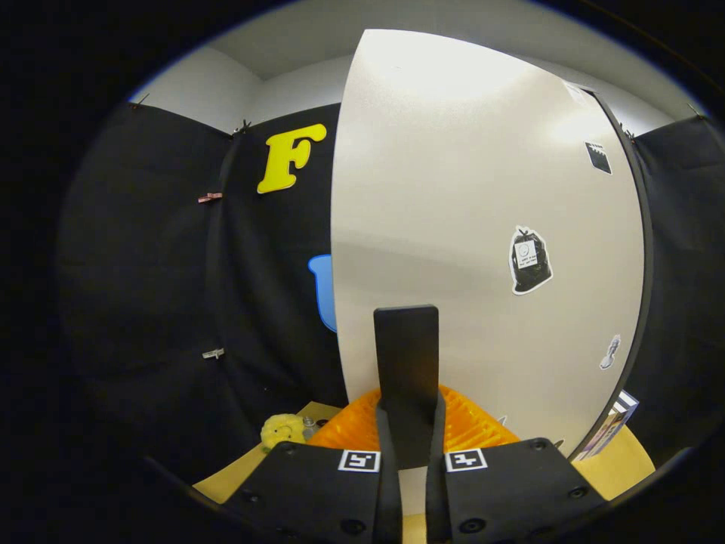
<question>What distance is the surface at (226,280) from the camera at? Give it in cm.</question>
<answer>86.3</answer>
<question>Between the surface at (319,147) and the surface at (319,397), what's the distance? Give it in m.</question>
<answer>1.049</answer>
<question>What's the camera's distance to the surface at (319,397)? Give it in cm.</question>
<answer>84.2</answer>
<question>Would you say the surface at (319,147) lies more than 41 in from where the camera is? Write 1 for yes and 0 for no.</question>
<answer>0</answer>
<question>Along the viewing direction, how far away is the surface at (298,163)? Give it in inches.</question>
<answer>31.4</answer>
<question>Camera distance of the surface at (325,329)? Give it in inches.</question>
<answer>32.0</answer>
